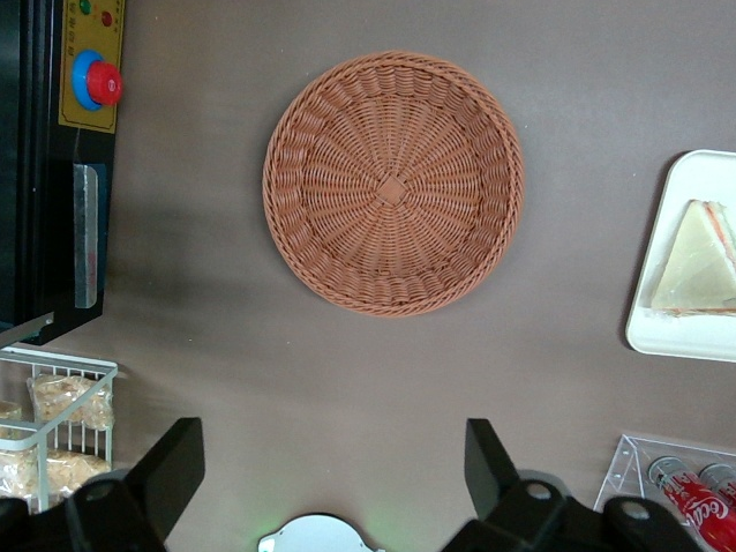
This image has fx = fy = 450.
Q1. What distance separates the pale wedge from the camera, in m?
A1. 0.566 meters

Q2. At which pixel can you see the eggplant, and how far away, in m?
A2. Eggplant not found

